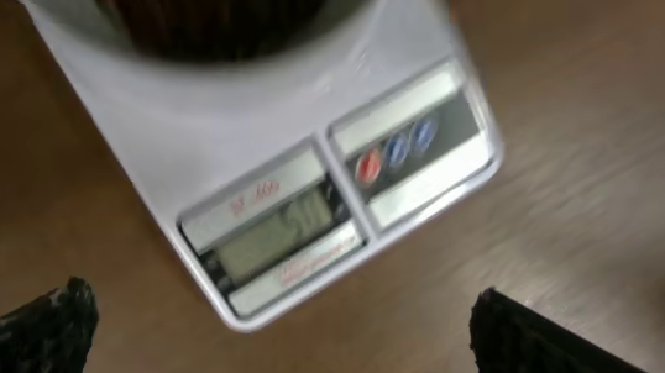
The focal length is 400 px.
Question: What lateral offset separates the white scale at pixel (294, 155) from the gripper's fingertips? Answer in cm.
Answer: Right by 0.2 centimetres.

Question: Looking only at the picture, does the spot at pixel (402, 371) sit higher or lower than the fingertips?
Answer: Lower.

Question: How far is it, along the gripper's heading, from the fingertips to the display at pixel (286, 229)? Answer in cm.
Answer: 7.4 centimetres.

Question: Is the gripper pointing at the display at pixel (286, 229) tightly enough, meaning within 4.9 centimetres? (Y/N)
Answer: Y.

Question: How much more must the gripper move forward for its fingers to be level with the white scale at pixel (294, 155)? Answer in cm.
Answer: 8.5 centimetres.

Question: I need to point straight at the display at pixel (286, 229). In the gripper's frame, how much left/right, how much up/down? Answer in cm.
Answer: Left by 0.2 centimetres and down by 2.9 centimetres.

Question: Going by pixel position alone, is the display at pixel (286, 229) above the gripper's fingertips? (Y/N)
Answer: Y.

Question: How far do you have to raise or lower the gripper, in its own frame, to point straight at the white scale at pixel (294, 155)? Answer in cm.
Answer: Up by 0.2 centimetres.

